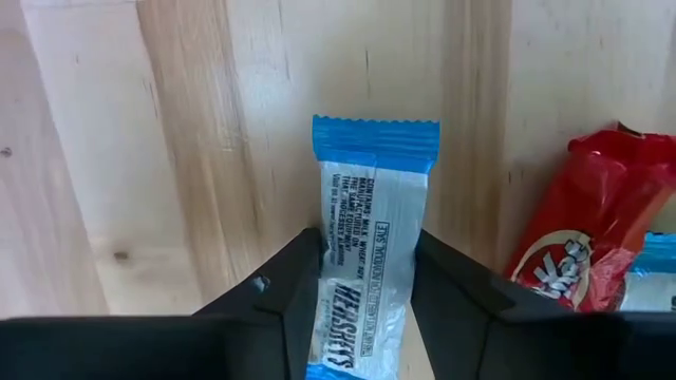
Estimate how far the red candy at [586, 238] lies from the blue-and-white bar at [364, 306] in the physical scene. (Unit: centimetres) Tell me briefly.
The distance is about 6.2 centimetres.
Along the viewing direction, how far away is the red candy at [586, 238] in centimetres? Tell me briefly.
It's about 9.0 centimetres away.
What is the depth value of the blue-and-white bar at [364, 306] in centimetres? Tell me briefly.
I'd say 9.5 centimetres.
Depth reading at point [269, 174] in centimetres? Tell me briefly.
10.2 centimetres from the camera.
